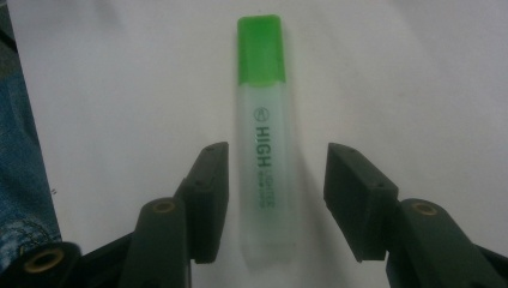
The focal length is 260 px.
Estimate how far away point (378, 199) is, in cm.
6.9
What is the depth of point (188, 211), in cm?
6.8
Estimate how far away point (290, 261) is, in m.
0.128
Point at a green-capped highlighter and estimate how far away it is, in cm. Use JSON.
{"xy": [267, 174], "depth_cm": 13.3}
